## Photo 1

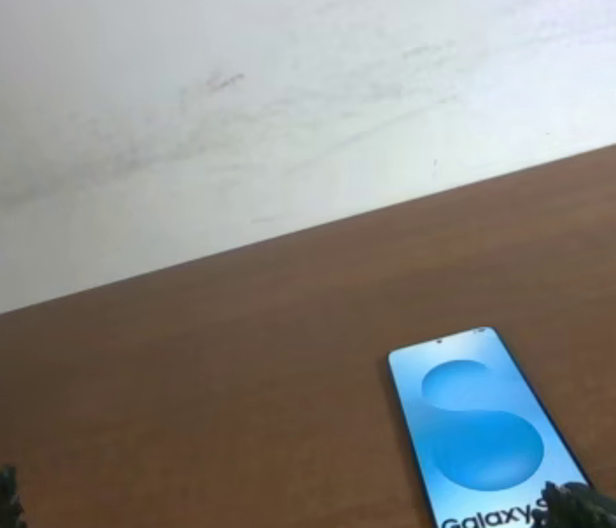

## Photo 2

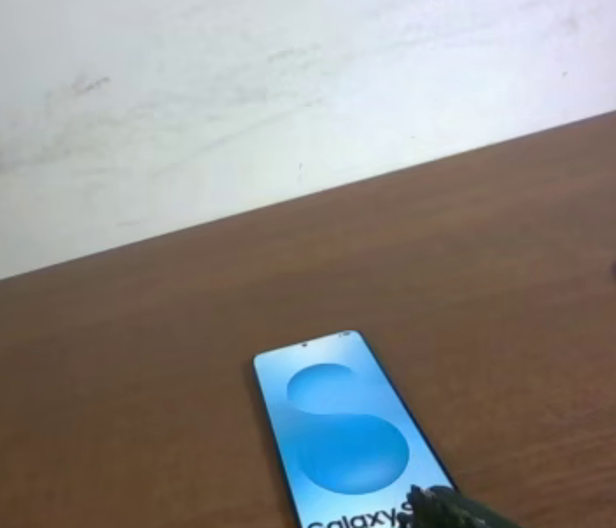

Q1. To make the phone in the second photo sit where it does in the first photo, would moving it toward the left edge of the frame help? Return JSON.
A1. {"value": "no"}

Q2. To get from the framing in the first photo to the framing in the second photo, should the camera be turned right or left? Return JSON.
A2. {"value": "right"}

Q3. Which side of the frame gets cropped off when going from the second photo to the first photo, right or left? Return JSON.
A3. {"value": "right"}

